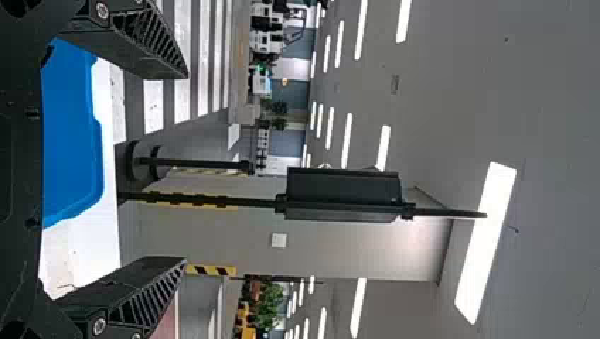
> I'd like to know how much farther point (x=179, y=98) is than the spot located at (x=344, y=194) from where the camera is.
1.5m
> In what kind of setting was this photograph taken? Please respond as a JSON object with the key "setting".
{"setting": "large indoor industrial or laboratory space"}
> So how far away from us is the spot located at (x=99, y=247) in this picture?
0.6m
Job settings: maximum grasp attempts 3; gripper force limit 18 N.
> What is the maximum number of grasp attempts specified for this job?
The maximum number of grasp attempts is 3.
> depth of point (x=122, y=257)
2.3m
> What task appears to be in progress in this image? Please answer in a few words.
Unclear; gripper open, holding nothing
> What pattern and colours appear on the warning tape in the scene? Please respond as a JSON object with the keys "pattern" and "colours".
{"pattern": "diagonal stripes", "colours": ["yellow", "black"]}
